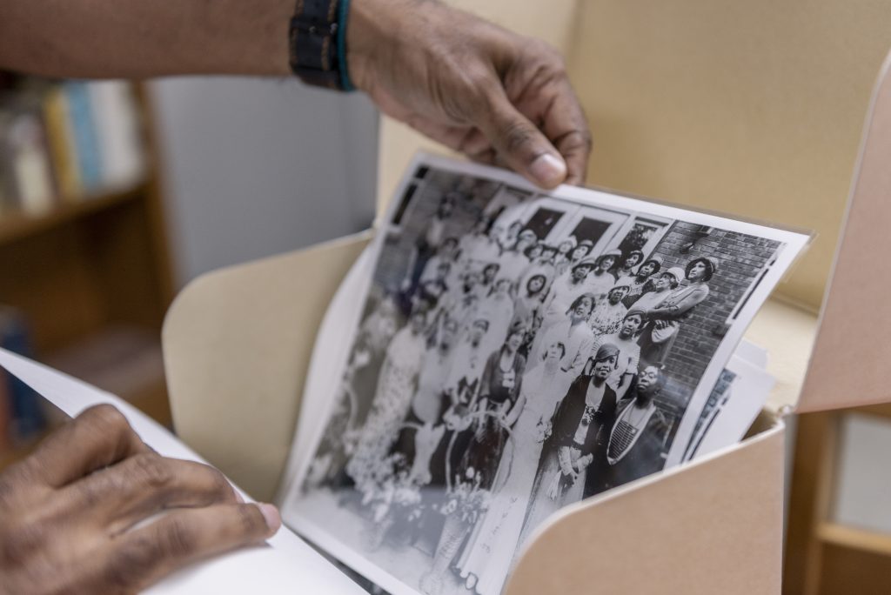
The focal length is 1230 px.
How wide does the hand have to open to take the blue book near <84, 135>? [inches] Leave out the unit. 1.7
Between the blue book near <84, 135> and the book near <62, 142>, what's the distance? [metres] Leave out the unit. 0.054
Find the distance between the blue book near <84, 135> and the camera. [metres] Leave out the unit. 2.282
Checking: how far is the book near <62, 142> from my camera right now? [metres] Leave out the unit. 2.242
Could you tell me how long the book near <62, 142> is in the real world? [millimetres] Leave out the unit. 215
